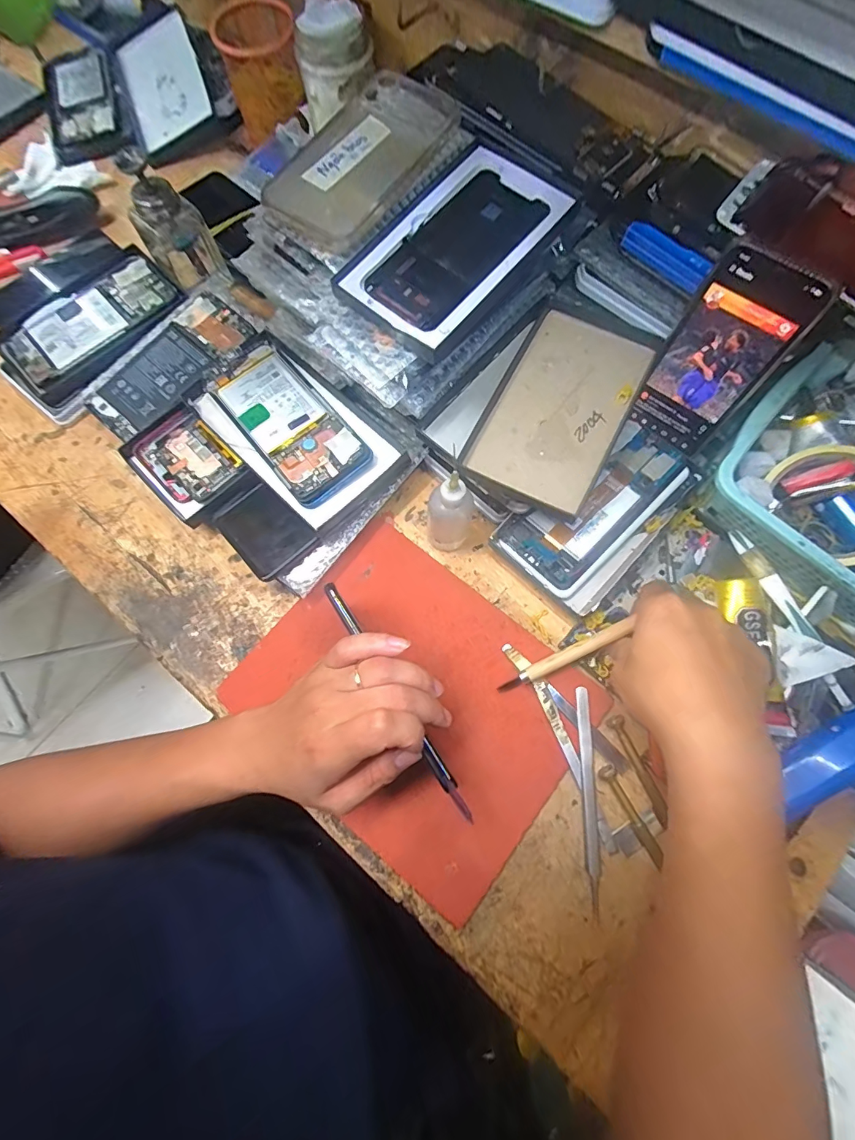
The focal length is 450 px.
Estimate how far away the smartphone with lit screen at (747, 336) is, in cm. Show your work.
Edge pixels: (790, 261), (658, 438)
Actual size across the line of sight: about 17.3 cm
Apparent size = sqrt((790 - 658)^2 + (438 - 261)^2) = 221 px
Distance from the camera = focal length * actual size / apparent size = 450 * 17.3 / 221 = 35.2 cm
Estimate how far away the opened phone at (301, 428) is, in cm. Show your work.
Edge pixels: (242, 369), (341, 485)
Actual size across the line of sight: about 13.4 cm
Apparent size = sqrt((341 - 242)^2 + (485 - 369)^2) = 153 px
Distance from the camera = focal length * actual size / apparent size = 450 * 13.4 / 153 = 39.4 cm
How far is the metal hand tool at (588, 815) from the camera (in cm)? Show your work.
Edge pixels: (582, 686), (595, 915)
Actual size across the line of sight: about 17.7 cm
Apparent size = sqrt((595 - 582)^2 + (915 - 686)^2) = 229 px
Distance from the camera = focal length * actual size / apparent size = 450 * 17.7 / 229 = 34.8 cm
